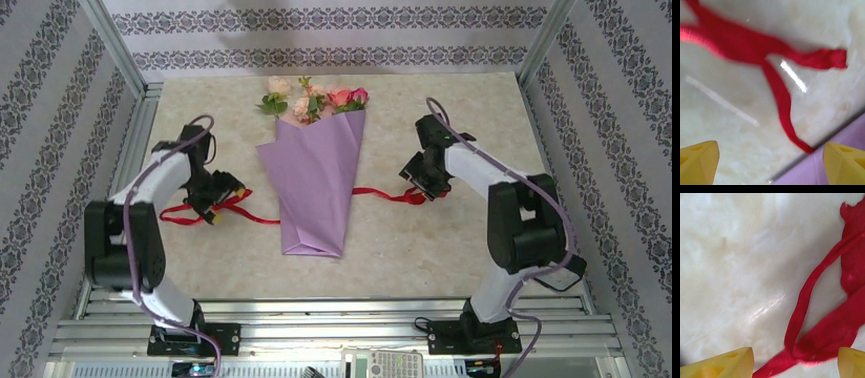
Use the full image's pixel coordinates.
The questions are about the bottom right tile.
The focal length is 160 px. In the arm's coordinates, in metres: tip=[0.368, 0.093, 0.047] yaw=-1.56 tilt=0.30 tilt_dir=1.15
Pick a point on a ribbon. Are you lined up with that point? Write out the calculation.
Ribbon: at (844, 321)
Going straight down, the gripper lands at: (808, 323)
Gap right in the image ≈ 0.027 m
Gap up in the image ≈ 0.006 m
Image right, in the arm's axes = (cos(yaw), sin(yaw)) = (cos(-1.56), sin(-1.56)) = (0.011, -1.000)
Image up, in the arm's axes = (-sin(yaw), cos(yaw)) = (1.000, 0.011)
Move = gap right · image right + gap up · image up = 0.027 · (0.011, -1.000) + 0.006 · (1.000, 0.011) = (0.006, -0.027) m
Goal = tip + move = (0.368, 0.093) + (0.006, -0.027) = (0.374, 0.066) m
Length of the move = √(0.006² + (-0.027)²) = 0.028 m
Lined up (within 0.02 m)? 0.028 ≥ 0.02, so no
